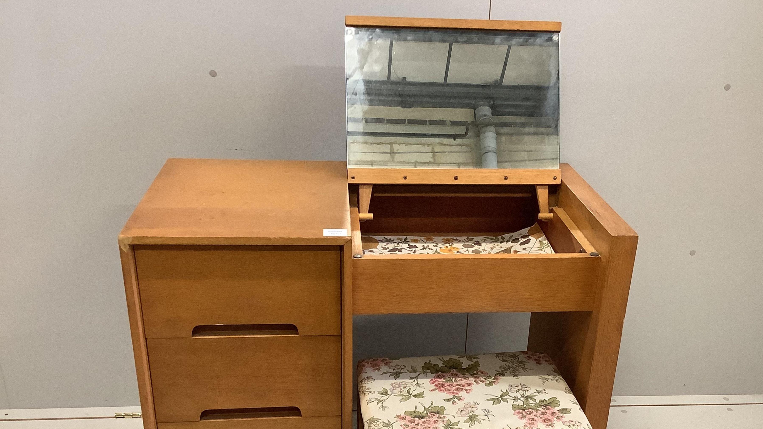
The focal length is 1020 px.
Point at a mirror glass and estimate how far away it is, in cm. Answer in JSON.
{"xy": [452, 98], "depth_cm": 223.6}
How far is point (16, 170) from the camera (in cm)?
236.0
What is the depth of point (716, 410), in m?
2.842
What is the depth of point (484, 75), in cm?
223.5
